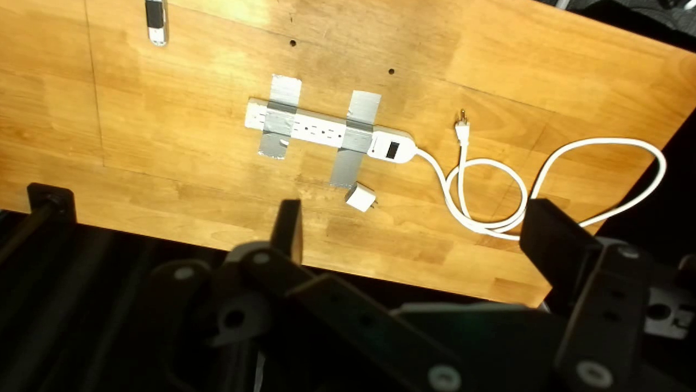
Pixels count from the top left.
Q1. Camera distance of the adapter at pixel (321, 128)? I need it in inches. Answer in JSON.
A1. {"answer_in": 27.1}

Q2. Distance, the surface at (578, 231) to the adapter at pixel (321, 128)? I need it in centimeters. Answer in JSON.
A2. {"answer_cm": 58.4}

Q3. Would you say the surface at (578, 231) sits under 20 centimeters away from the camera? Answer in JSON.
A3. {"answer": true}

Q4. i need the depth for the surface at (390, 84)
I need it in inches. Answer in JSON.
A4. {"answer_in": 26.2}

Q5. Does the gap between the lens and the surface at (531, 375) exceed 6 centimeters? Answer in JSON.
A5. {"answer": true}

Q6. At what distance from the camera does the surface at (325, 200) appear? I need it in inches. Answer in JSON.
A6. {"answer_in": 30.8}

